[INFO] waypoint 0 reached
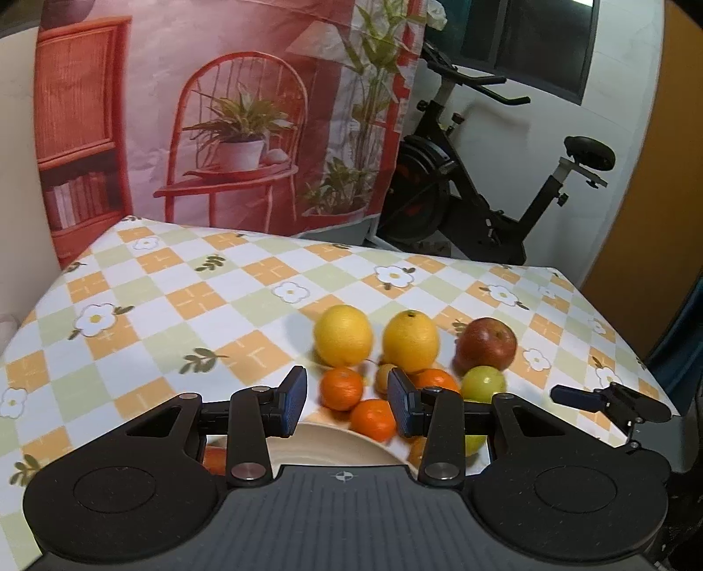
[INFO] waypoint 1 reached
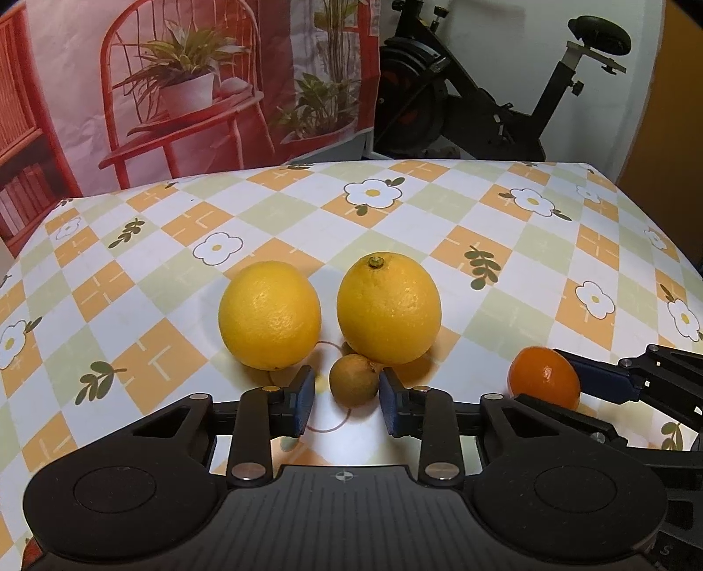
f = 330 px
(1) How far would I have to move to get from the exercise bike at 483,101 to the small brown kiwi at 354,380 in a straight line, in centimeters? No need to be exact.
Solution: 101
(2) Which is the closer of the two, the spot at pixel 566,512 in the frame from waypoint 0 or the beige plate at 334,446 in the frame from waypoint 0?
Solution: spot at pixel 566,512 in the frame from waypoint 0
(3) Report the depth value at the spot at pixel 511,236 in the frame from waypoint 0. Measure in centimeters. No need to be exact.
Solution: 115
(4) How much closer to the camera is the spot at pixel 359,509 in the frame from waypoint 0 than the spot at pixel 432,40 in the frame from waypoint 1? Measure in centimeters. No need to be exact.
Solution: 80
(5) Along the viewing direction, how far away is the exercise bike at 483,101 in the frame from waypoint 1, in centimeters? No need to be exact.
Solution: 82
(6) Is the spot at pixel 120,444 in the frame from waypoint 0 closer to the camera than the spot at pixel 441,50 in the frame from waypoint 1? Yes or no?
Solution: Yes.
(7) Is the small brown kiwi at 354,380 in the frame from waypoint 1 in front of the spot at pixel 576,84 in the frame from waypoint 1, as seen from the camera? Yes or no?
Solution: Yes.
